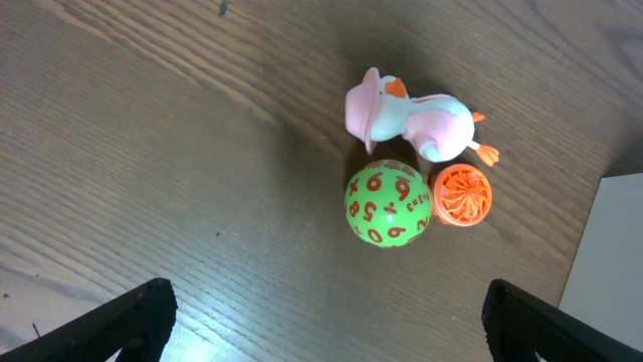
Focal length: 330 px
(1) What would the camera-frame (x right, y up, z backward) coordinates of the green ball be, in cm, if you shifted the origin to the gripper's fingertips?
Solution: (4.4, 2.1, -12.5)
(2) Provide the 3D position vector of the duck in the camera's frame, axes x right, y up, z backward, in cm.
Solution: (8.3, 4.7, -24.9)
